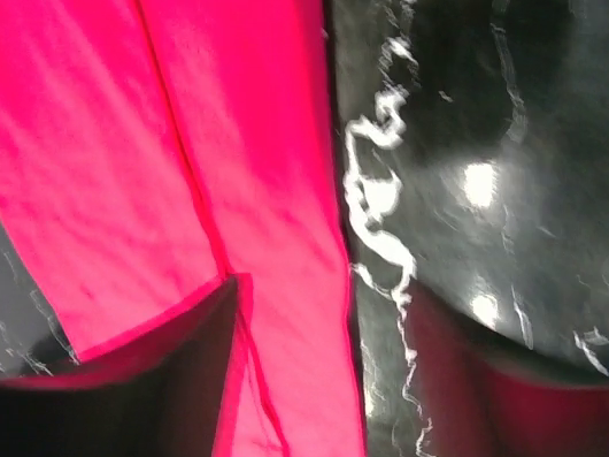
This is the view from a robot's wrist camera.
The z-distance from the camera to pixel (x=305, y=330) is 24.0 cm.
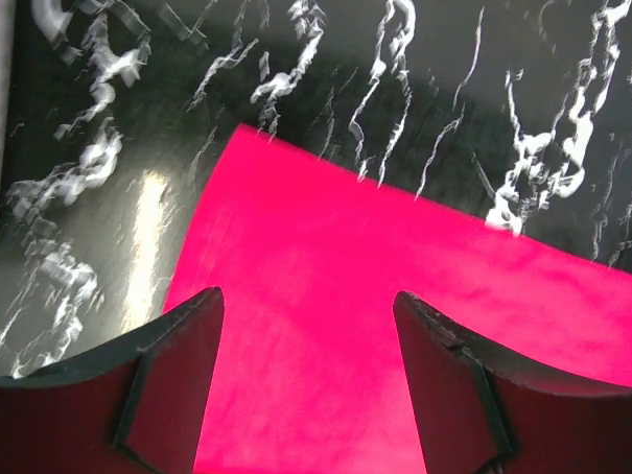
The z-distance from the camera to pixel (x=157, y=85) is 21.7 cm.
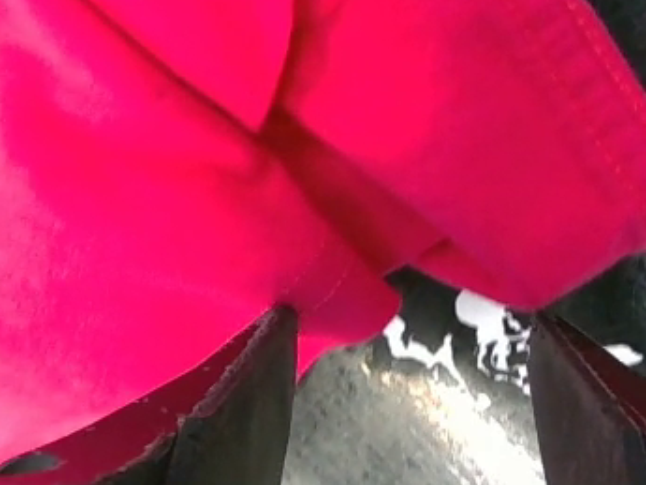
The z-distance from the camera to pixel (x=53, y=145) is 14.0 cm.
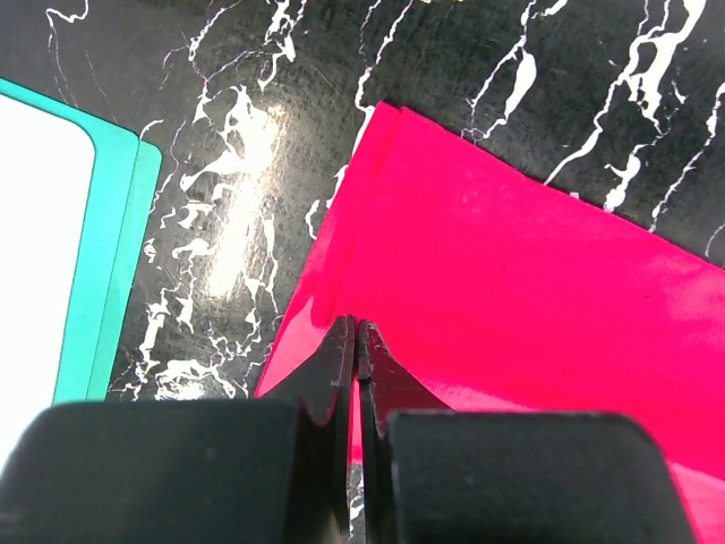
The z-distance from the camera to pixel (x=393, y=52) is 19.5 cm.
